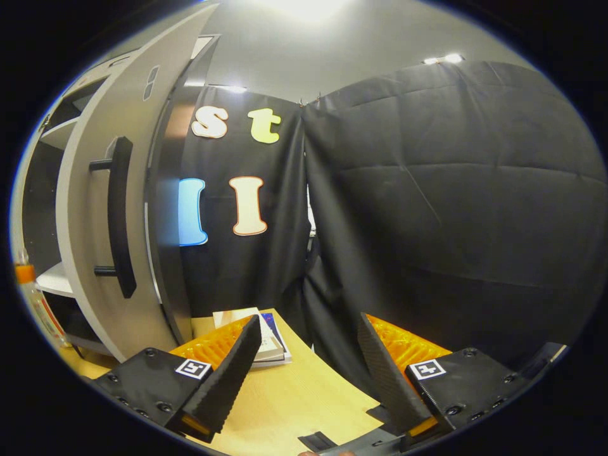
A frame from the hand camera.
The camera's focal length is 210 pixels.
**The spot at <306, 251> — depth? Round it. Don't use digits.**
One hundred five centimetres

**From the camera, how far is the spot at <323, 337>? Round it. Don't use digits.**
Eighty-seven centimetres

**Check if the spot at <254, 88> is closer to camera than the spot at <213, 268>. (yes/no)**
No

**Please tell me whether the spot at <168, 195> or the spot at <358, 274> is farther from the camera.**
The spot at <358, 274>

**The spot at <254, 88> from the spot at <168, 195>, distance? Round it. Don't use digits.**
One hundred thirteen centimetres

